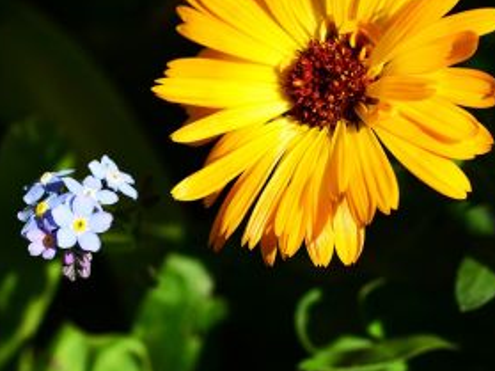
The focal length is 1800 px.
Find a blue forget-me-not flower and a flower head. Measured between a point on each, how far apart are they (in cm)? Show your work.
Blue forget-me-not flower: at (71, 213), depth: about 26.6 cm
Flower head: at (329, 77), depth: about 29.2 cm
Difference across the image: about 4.5 cm
Depth difference = 29.2 - 26.6 = 2.6 cm
Distance = sqrt(difference across the image^2 + depth difference^2) = sqrt(4.5^2 + 2.6^2) = 5.2 cm
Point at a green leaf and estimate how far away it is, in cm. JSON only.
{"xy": [54, 91], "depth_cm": 35.9}
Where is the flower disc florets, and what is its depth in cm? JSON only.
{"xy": [329, 80], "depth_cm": 29.2}
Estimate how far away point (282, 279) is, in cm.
34.3
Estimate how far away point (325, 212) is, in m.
0.267
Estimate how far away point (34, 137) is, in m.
0.324
